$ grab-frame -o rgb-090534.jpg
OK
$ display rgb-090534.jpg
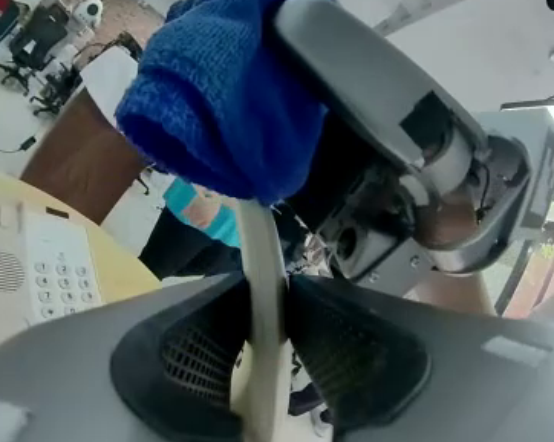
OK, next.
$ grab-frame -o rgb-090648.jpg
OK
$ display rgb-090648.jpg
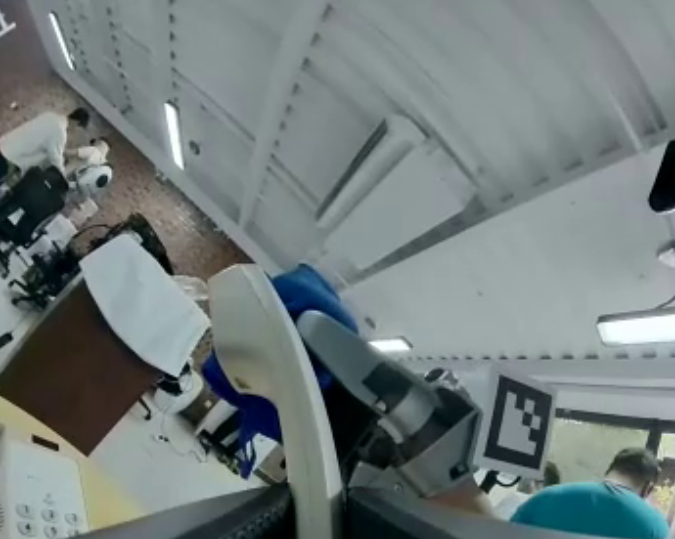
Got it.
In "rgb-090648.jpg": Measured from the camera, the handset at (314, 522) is 7.2 cm away.
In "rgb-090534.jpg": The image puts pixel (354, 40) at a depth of 7.4 cm.
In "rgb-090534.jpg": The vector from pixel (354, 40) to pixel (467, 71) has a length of 247.1 cm.
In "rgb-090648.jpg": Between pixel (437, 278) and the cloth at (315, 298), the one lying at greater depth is pixel (437, 278).
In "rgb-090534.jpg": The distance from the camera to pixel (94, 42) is 260.5 cm.
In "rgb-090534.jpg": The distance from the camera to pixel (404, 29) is 136.4 cm.
